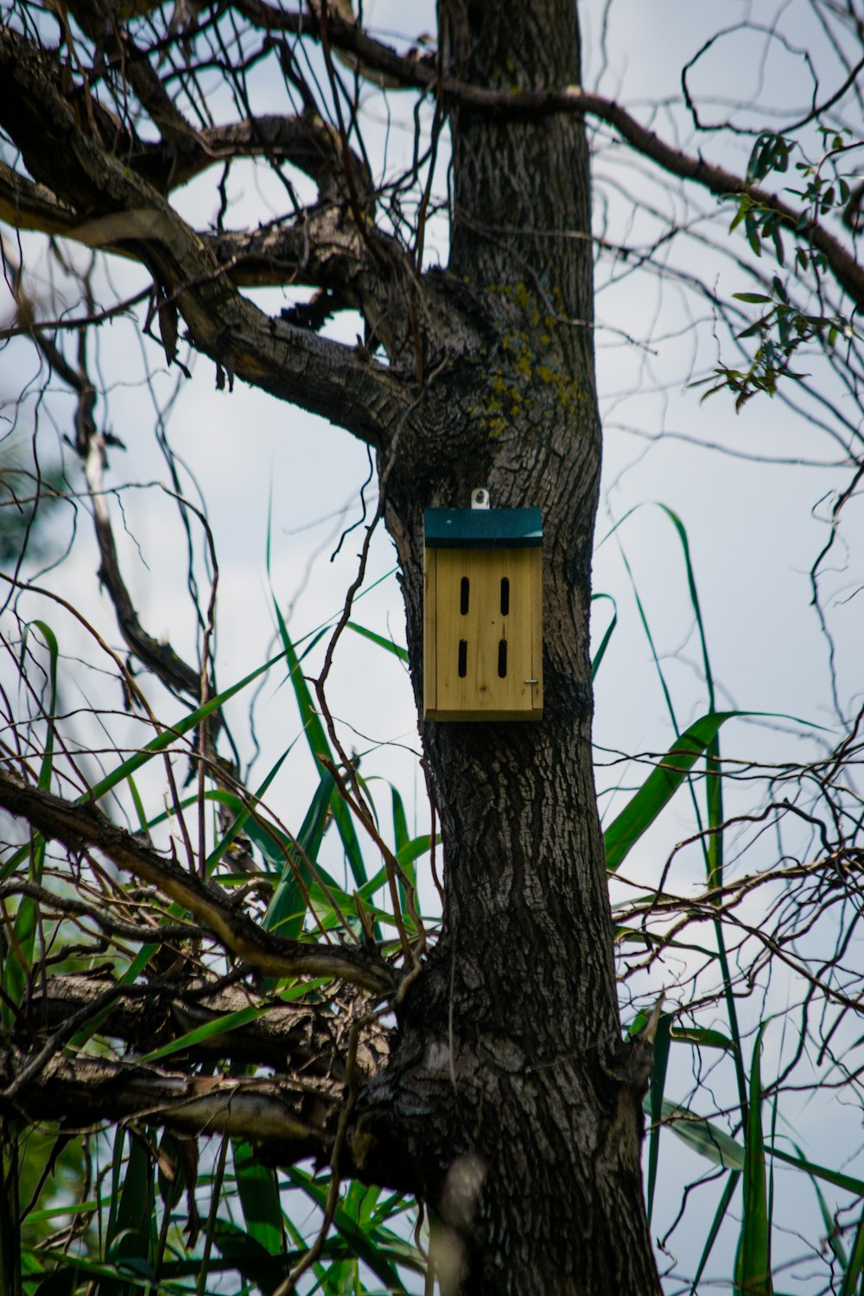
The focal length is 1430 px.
Euclidean distance the birdhouse roof @ (x=482, y=528) to the green leaf @ (x=320, y=752)	0.4 m.
the birdhouse roof @ (x=482, y=528) camera range	1.5 m.
the wooden birdhouse @ (x=483, y=616) distance to camera	1.5 m.
lens-to-green leaf @ (x=320, y=752) distance	1.7 m.
viewer distance to point (x=478, y=88)	1.7 m.
estimated depth of point (x=554, y=400)	1.6 m.
camera depth of point (x=520, y=952)	1.4 m.
